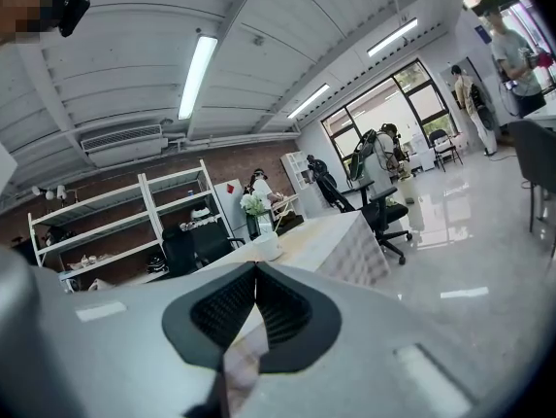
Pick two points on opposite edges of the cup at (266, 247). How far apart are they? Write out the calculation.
Actual size ≈ 9.4 cm
Edges: (257, 252), (279, 242)
Size in pixels = sqrt((279 - 257)^2 + (252 - 242)^2) = 24 px
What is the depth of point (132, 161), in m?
2.20
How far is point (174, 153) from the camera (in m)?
2.67
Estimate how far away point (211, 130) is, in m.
3.20
